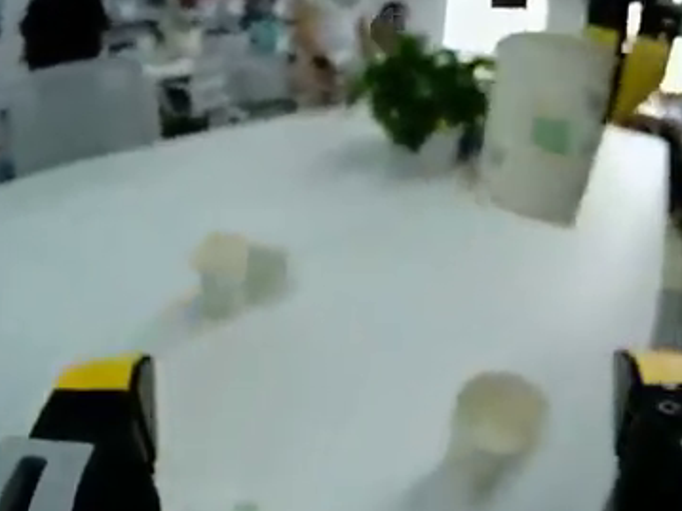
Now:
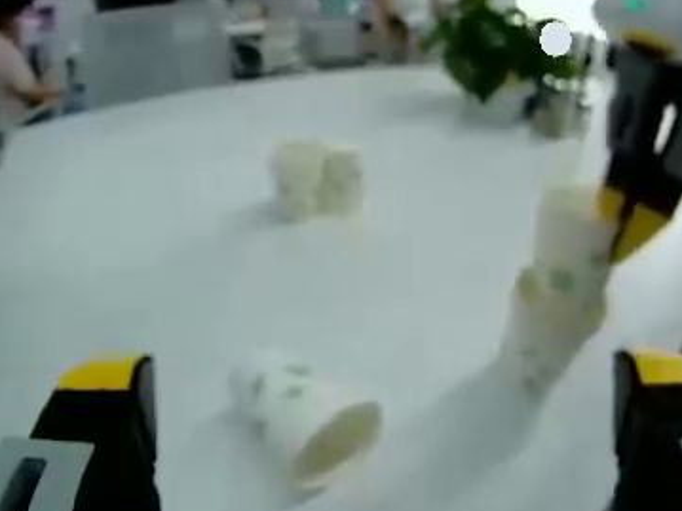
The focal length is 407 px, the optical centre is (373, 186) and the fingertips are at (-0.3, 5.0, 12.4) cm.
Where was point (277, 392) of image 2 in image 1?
out of view
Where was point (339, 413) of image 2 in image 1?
out of view
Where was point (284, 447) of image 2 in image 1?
out of view
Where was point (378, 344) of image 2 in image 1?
[323, 455]
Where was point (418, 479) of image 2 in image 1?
out of view
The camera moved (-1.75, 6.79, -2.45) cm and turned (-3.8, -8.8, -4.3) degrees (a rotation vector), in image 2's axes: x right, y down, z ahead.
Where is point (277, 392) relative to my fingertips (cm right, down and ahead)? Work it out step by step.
Match in image 1: out of view, so can't triangulate
Estimated depth ~ 21.3 cm
Right of the camera ~ -5.7 cm
Down from the camera ~ 12.2 cm
From the fingertips = (right, down, depth) - fingertips = (-5.7, 12.2, 21.3) - (-0.3, 5.0, 12.4) = (-5.4, 7.2, 8.9) cm
Between the fingers? no
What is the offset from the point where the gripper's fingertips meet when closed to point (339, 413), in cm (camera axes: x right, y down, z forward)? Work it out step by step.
Match in image 1: out of view, so can't triangulate
Estimated depth ~ 19.8 cm
Right of the camera ~ -1.9 cm
Down from the camera ~ 12.4 cm
From the fingertips = (right, down, depth) - fingertips = (-1.9, 12.4, 19.8) - (-0.3, 5.0, 12.4) = (-1.6, 7.4, 7.4) cm
Between the fingers? no
